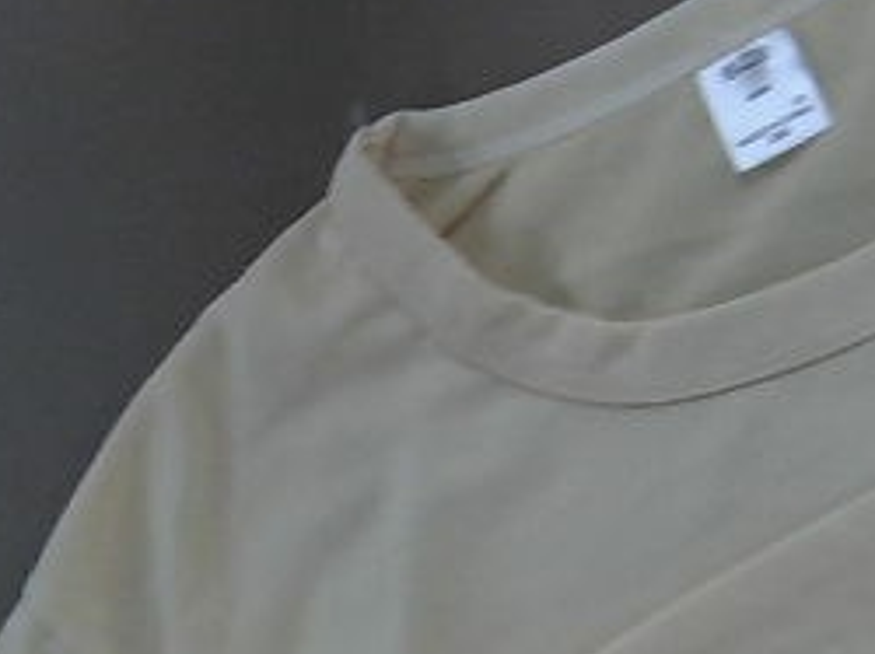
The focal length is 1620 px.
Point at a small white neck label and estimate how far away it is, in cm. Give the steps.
Position in the image: (757, 92)
Edges: (736, 48), (786, 149)
Size in pixels = √((786 - 736)² + (149 - 48)²) = 113 px
Physical size ≈ 2.5 cm
Depth = focal length · physical size / size in pixels = 1620 · 2.5 / 113 = 35.8 cm
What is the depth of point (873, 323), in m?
0.325
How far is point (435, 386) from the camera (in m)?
0.362
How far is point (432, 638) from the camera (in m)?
0.357
